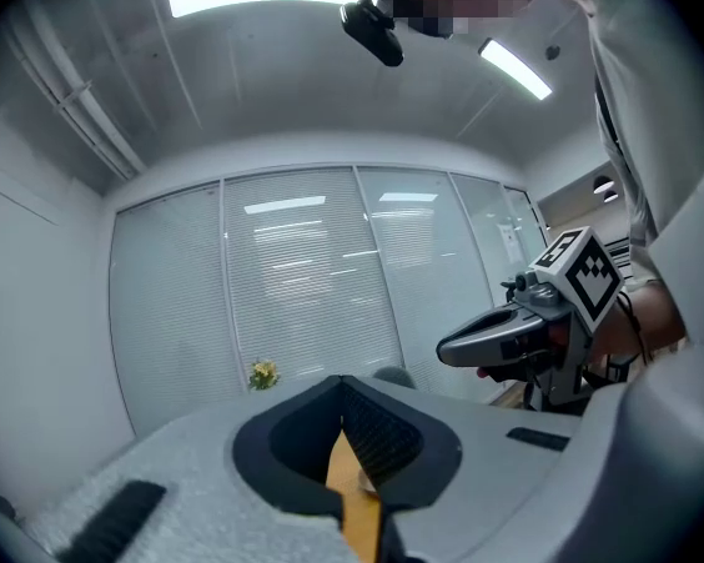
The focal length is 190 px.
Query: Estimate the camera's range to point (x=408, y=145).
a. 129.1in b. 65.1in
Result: b. 65.1in
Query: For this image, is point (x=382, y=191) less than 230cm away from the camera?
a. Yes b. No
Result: a. Yes
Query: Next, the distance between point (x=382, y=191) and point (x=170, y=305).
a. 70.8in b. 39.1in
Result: a. 70.8in
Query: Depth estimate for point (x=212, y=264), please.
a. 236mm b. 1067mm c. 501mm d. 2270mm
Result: b. 1067mm
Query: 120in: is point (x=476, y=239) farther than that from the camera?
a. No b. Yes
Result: a. No
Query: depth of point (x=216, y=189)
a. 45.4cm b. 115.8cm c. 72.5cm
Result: b. 115.8cm
